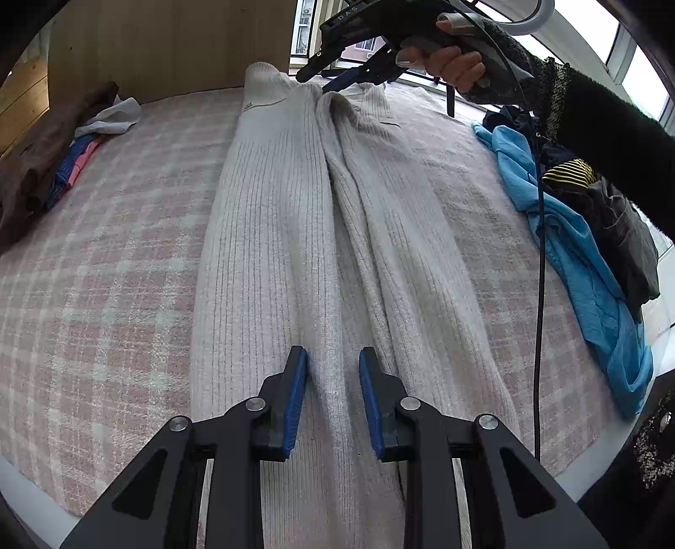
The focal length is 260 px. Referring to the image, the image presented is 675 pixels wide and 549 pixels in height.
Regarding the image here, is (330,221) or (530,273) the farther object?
(530,273)

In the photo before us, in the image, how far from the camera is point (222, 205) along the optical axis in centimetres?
15.6

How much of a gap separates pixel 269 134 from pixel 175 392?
215 millimetres

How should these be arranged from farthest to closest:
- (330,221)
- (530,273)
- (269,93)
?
(269,93)
(530,273)
(330,221)

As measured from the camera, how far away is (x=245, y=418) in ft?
0.231

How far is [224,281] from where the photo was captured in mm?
130

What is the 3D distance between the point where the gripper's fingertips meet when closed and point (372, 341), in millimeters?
22

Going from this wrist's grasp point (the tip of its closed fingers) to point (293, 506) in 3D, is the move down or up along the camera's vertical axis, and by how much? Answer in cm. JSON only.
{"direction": "down", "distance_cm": 6.6}

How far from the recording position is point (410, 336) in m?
0.122

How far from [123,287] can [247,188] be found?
11.4cm

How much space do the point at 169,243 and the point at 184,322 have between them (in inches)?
2.57

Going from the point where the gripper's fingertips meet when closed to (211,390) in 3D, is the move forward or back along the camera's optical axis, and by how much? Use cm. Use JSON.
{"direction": "back", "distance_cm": 2.7}

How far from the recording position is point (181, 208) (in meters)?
0.177

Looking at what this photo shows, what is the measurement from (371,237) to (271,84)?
275mm

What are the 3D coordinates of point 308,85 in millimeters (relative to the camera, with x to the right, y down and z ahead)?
(-29, -236, 236)

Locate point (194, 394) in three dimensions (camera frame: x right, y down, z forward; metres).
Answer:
(-0.066, 0.051, 0.103)

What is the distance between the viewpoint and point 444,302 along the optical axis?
12.9cm

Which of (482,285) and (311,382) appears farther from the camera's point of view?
(482,285)

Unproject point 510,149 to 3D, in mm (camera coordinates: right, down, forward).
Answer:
(263, -205, 279)

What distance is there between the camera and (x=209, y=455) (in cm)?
6.3

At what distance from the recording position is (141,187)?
7.23 inches

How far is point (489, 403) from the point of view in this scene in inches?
4.37

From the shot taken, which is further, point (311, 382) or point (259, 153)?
point (259, 153)

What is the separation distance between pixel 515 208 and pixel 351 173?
226 millimetres

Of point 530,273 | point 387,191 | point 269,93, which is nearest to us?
point 387,191

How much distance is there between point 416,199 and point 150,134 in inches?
12.93

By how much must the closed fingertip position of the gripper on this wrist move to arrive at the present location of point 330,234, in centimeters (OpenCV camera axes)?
(-0.1, -6.4, 1.3)
